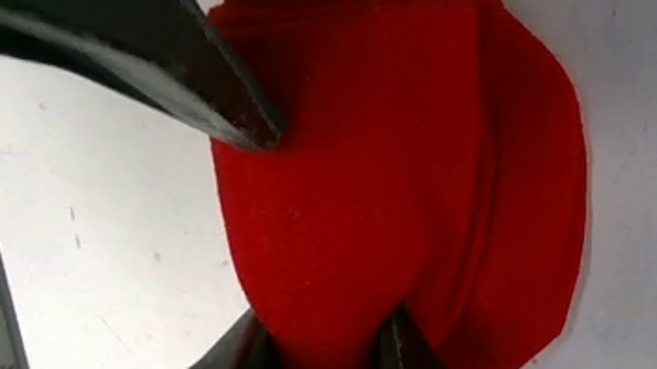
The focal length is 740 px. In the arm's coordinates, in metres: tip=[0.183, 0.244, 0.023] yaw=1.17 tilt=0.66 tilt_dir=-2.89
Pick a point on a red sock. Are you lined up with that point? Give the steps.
Red sock: at (422, 185)
Where the gripper would land if lowered vertically: (364, 286)
Offset right in the picture ≈ 0.023 m
Offset up in the picture ≈ 0.036 m
Picture right, in the arm's axes = (cos(yaw), sin(yaw)) = (cos(1.17), sin(1.17)) = (0.390, 0.921)
Picture up, in the arm's axes = (-sin(yaw), cos(yaw)) = (-0.921, 0.390)
Move = offset right × picture right + offset up × picture up = 0.023 × (0.390, 0.921) + 0.036 × (-0.921, 0.390) = (-0.024, 0.035) m
Goal = tip + move = (0.183, 0.244) + (-0.024, 0.035) = (0.159, 0.279) m
Length of the move = √((-0.024)² + 0.035²) = 0.042 m
Lined up (within 0.02 m)? 0.042 ≥ 0.02, so no
